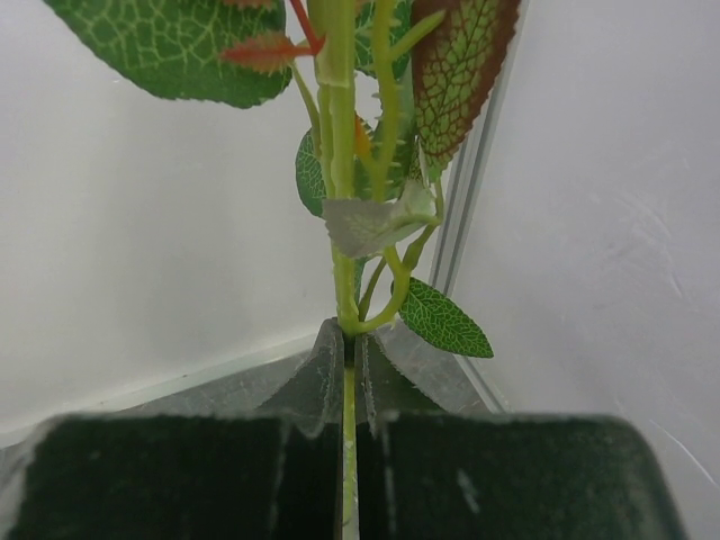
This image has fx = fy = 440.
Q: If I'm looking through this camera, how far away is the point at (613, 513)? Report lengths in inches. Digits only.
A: 1.2
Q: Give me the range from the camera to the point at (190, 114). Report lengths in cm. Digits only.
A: 38.6
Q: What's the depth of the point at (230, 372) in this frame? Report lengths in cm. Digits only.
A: 61.5
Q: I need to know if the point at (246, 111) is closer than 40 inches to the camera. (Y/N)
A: Y
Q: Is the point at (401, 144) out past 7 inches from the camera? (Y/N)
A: N
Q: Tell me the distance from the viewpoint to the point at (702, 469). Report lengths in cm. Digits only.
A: 36.9
